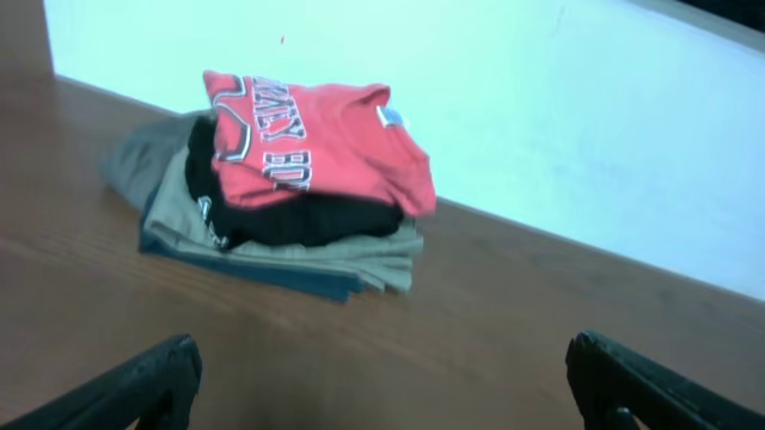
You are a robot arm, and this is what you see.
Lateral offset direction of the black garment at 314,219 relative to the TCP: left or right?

left

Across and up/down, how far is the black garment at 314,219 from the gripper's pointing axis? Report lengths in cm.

left by 6.9 cm, then down by 9.9 cm

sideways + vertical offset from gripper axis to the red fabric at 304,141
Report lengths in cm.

left by 8.1 cm, then down by 3.2 cm

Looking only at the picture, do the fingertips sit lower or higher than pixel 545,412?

higher

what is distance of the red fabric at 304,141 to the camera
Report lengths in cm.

39.0 cm

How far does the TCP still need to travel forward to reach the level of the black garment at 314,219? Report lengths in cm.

27.2 cm

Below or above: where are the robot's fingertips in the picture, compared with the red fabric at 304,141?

below

